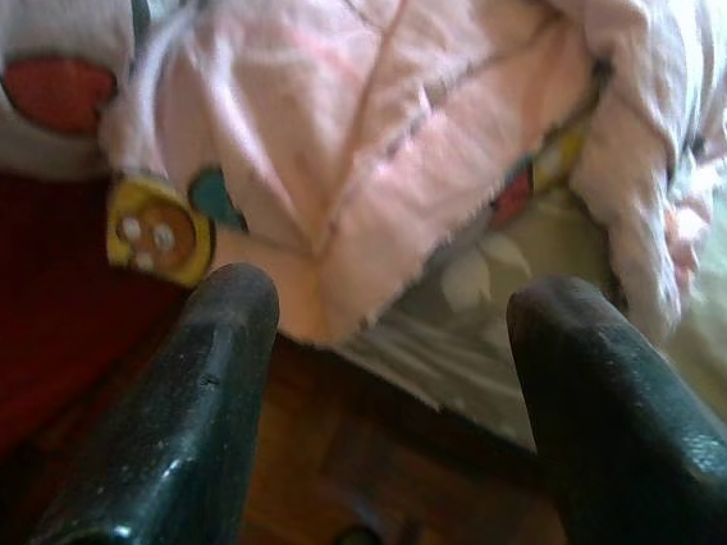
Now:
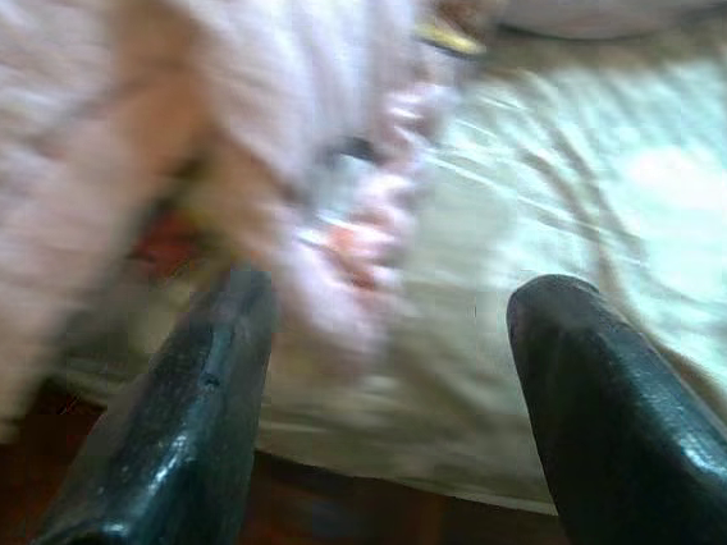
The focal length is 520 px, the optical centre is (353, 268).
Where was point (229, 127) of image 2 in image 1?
[634, 101]
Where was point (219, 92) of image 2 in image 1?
[630, 70]
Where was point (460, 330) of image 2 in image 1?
out of view
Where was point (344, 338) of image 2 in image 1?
[664, 307]
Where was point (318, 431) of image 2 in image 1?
hidden
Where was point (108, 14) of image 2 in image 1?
out of view
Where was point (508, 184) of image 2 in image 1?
out of view
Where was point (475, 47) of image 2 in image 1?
out of view
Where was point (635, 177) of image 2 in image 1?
out of view
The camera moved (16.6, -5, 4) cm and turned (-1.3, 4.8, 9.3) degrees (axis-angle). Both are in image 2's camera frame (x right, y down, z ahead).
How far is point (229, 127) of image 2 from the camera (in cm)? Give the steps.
Same point in image 1: (634, 101)
Lens distortion: small
With the camera's turn undone = (634, 101) rotated by (1.3, -4.8, -9.3) degrees = (552, 56)
Shift in x = 552 − 229 = 323 px
Pixels from centre = 552 − 353 = 199 px
Depth = (focal length × move right − pixels from centre × move ahead) / shift = (520 × 16.6 − 199 × 4) / 323 = (8632 − 796) / 323 = 7836 / 323 = 24.3 cm
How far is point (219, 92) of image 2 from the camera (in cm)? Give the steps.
Same point in image 1: (630, 70)
Lens distortion: small
With the camera's turn undone = (630, 70) rotated by (1.3, -4.8, -9.3) degrees = (544, 26)
Shift in x = 544 − 219 = 325 px
Pixels from centre = 544 − 353 = 191 px
Depth = (focal length × move right − pixels from centre × move ahead) / shift = (520 × 16.6 − 191 × 4) / 325 = (8632 − 764) / 325 = 7868 / 325 = 24.2 cm
